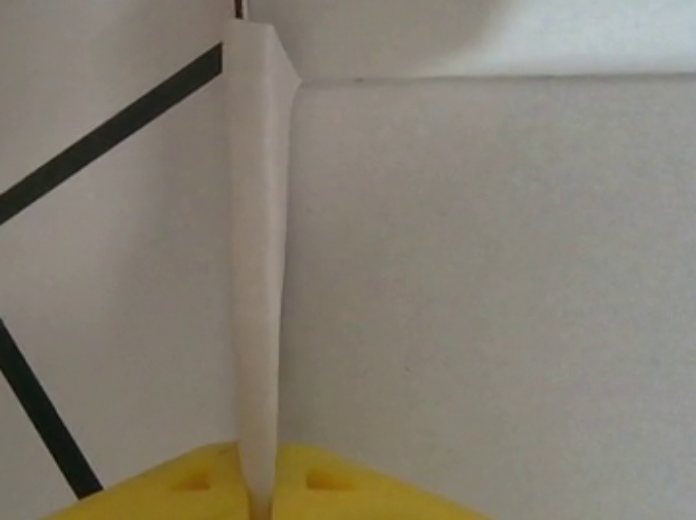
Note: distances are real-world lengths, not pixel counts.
spatial distance point <490, 185> to point <164, 203> - 1.8 in
Euclidean point <564, 466>–point <106, 78> - 3.3 in
lens-to-point <348, 308> distance - 4.3 in
depth to point <361, 242> - 4.3 in
